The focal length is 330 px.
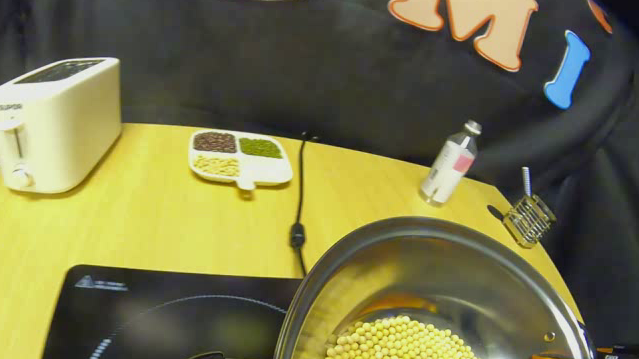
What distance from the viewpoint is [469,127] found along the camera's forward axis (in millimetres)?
527

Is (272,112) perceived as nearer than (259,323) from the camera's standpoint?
No

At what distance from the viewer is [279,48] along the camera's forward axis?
55.1 cm

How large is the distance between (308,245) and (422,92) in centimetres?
45.6

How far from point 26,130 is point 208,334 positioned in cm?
31.4

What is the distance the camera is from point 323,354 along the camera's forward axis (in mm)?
165

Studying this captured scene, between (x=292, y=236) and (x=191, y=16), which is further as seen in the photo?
(x=191, y=16)

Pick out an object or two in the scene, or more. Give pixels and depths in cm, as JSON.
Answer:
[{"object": "cooktop", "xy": [149, 322], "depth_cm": 17.7}, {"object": "steel pot", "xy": [487, 303], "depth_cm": 21.5}]

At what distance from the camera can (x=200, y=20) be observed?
19.26 inches

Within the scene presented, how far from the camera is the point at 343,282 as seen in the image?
6.73 inches

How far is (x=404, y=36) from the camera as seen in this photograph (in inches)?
21.60

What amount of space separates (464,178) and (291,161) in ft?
1.591

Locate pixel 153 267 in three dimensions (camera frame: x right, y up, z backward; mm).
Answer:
(-160, -95, -269)

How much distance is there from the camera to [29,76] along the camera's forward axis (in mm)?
273

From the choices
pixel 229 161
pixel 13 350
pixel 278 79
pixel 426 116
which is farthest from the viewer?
pixel 426 116

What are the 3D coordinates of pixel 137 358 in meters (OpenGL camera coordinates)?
(-0.113, -0.129, -0.149)

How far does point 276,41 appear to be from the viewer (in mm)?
541

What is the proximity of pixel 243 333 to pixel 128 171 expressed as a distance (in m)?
0.321
